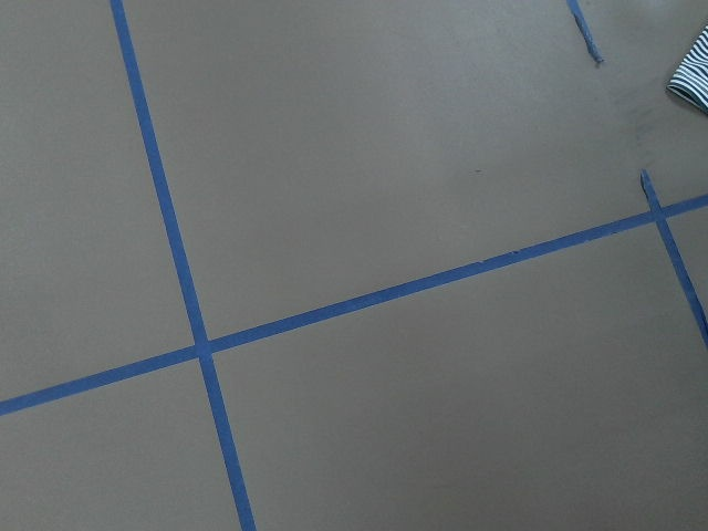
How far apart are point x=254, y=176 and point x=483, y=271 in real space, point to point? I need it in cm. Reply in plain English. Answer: Looks like 20.7 centimetres.
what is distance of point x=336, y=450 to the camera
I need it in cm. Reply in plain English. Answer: That's 39.6 centimetres.
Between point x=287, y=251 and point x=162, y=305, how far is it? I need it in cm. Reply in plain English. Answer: Straight line: 10.6 centimetres.
